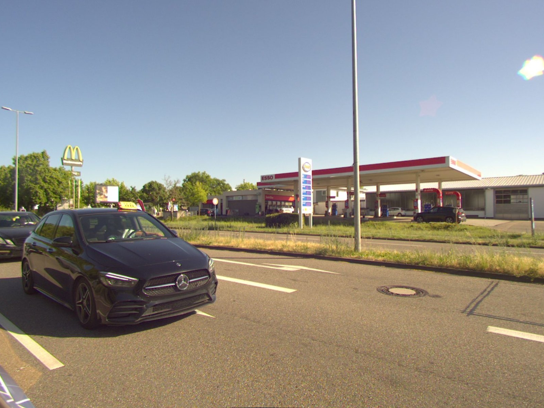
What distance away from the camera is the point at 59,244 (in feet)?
15.1

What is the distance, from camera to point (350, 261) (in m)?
9.18

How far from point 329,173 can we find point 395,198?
23.3 metres

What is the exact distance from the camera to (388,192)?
58112 mm

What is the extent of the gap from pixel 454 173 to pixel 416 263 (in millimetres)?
33583

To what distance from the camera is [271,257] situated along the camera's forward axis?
10.5 meters

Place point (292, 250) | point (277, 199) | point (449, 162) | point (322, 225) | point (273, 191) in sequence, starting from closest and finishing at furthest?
point (292, 250)
point (449, 162)
point (322, 225)
point (277, 199)
point (273, 191)

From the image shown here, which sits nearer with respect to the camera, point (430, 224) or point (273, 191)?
point (430, 224)

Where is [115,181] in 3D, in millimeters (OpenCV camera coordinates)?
(-32840, -4662, 70279)

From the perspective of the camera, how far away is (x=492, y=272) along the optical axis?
724 cm

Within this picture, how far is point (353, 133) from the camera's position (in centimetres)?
989

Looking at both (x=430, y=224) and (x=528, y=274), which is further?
(x=430, y=224)

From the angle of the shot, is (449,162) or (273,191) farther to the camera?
(273,191)

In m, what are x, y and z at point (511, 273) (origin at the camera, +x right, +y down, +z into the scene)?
(4.92, 1.38, 7.08)

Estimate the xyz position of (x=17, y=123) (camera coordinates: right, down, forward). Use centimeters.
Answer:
(-2262, -694, 2965)

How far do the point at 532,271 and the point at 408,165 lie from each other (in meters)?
28.0

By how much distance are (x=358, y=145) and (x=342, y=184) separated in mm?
39323

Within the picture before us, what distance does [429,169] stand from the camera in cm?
3379

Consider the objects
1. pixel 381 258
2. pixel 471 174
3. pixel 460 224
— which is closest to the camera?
pixel 381 258

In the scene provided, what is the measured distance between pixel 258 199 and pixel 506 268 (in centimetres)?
4823

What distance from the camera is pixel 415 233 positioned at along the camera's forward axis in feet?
80.3

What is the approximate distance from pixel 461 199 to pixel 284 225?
23.8 m

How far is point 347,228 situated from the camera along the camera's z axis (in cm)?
2986
